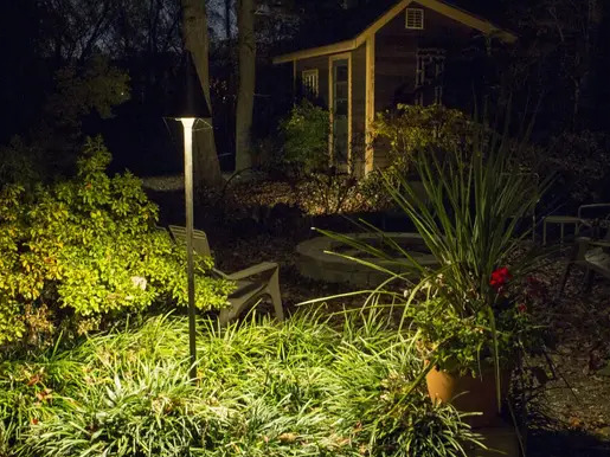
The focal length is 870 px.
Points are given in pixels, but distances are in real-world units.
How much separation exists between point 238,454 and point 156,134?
67.8ft

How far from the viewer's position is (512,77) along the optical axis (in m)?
15.5

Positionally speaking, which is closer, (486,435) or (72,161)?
(486,435)

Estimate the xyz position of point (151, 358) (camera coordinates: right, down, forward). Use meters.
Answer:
(-0.91, 0.77, 5.12)

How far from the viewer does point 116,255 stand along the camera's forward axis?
218 inches

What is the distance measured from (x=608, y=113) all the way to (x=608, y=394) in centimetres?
909

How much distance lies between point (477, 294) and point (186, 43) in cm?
1156

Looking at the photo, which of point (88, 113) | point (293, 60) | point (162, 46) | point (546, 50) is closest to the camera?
point (88, 113)

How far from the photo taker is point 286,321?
6.39 m

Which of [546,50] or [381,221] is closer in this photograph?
[381,221]

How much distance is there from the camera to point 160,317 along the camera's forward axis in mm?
5674

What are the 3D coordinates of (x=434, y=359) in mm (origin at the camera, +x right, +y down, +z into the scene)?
(630, 640, 4265)

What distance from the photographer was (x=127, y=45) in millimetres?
23547

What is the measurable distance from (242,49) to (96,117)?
5040 millimetres

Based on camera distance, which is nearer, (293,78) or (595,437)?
(595,437)

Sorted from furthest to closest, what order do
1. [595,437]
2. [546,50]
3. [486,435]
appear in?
[546,50] → [595,437] → [486,435]

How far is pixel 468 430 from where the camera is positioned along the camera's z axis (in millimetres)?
4274

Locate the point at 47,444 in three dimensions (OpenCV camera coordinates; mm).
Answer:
(-1253, 1054, 4183)

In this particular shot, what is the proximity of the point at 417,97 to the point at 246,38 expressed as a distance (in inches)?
167

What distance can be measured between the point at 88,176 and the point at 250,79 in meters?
13.6

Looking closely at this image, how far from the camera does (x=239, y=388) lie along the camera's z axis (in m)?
4.80

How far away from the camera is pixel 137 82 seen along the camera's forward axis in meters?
23.2

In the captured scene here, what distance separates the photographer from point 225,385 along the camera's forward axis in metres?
4.89
